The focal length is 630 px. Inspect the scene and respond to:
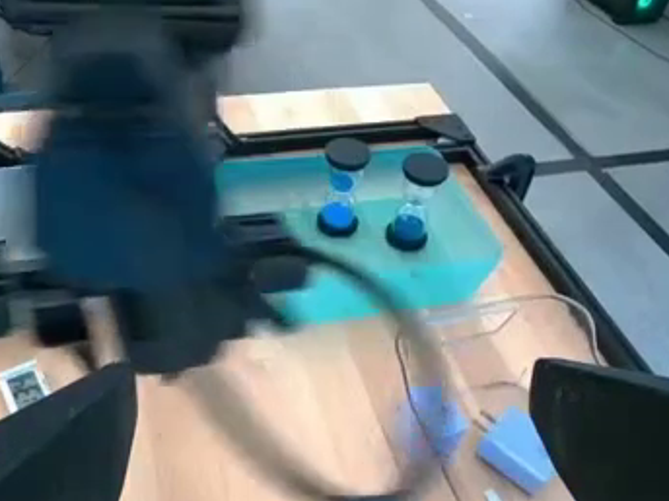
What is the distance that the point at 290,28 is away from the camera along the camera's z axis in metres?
2.926

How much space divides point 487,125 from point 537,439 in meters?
2.160

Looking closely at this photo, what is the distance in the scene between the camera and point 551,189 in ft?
7.449

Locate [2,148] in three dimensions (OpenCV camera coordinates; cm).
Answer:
(-33.9, -10.4, 62.2)

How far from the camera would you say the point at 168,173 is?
0.608ft

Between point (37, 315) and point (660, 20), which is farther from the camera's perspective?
point (660, 20)

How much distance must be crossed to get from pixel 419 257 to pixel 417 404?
189 millimetres

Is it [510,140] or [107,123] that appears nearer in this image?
[107,123]

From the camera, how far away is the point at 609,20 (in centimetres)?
340.0

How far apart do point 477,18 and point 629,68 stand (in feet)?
2.442

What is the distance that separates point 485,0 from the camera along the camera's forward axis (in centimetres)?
338.4

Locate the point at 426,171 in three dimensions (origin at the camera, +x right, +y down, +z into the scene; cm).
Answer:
(8.9, -7.7, 63.8)

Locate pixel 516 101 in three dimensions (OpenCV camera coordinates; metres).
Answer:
(0.738, -0.608, 2.687)

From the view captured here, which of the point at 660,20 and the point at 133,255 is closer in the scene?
the point at 133,255

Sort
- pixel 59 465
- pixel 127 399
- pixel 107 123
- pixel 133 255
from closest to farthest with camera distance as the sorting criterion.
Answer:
1. pixel 59 465
2. pixel 127 399
3. pixel 107 123
4. pixel 133 255

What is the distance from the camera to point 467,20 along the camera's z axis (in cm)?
320.6

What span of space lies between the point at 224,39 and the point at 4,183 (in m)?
0.458

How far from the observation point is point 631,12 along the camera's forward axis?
334.1 centimetres

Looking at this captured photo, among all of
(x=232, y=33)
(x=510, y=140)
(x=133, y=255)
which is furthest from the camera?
(x=510, y=140)

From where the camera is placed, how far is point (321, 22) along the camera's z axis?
3.011 meters

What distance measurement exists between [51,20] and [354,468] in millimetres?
407

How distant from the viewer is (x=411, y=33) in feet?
9.898

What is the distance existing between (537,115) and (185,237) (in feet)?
8.633
